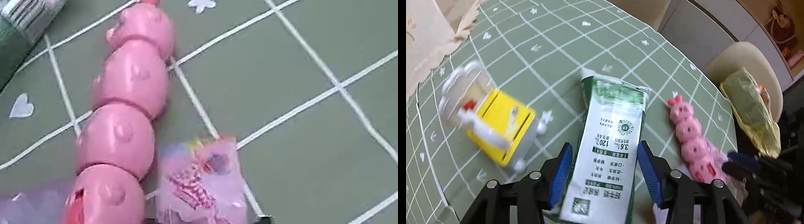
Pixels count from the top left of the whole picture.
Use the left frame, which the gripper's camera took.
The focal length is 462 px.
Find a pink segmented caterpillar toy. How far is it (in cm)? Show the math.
Location: (122, 125)
Edge pixels: (78, 141), (153, 159)
Apparent span = sqrt((153 - 78)^2 + (159 - 141)^2) = 77 px
Physical span: about 2.7 cm
Depth = focal length * physical span / apparent span = 462 * 2.7 / 77 = 16.2 cm
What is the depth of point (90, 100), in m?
0.200
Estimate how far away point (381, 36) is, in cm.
17.7
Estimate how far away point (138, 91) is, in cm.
16.3
